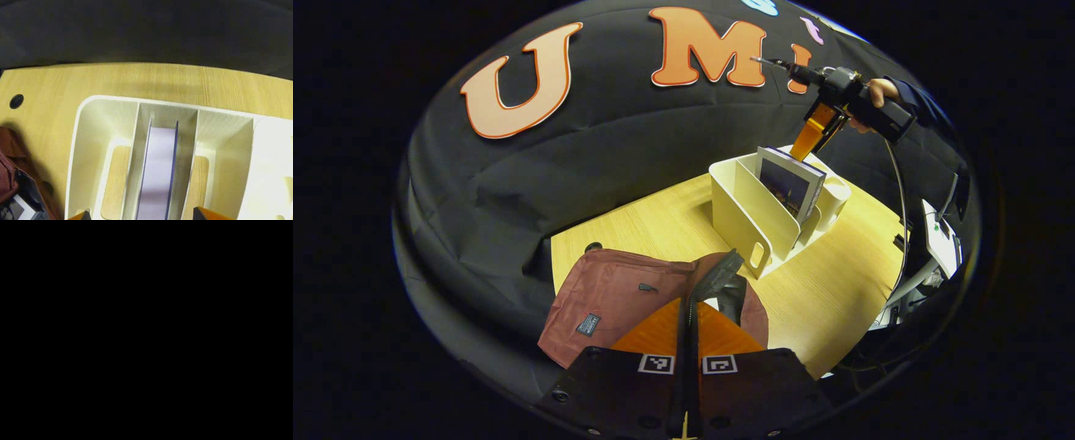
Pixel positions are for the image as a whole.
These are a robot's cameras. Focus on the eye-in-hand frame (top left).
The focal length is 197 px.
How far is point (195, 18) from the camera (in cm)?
25.7
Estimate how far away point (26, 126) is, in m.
0.490
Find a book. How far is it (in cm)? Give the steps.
Pixel: (156, 191)
Opposite edges: (140, 188), (171, 193)
Size in pixels = √((171 − 140)² + (193 − 188)²) = 31 px
Physical size ≈ 2.9 cm
Depth = focal length × physical size / size in pixels = 197 × 2.9 / 31 = 18.4 cm
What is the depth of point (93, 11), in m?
0.263
